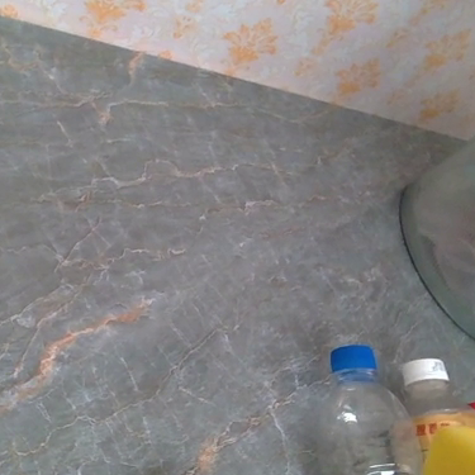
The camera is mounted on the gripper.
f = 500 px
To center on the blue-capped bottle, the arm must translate right.
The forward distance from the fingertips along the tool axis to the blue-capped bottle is 16 cm.
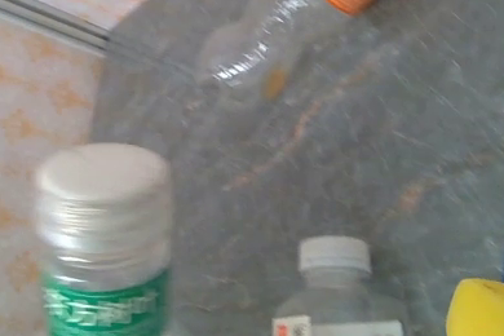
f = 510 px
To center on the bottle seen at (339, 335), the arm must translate right.
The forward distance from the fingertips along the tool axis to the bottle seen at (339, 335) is 13 cm.
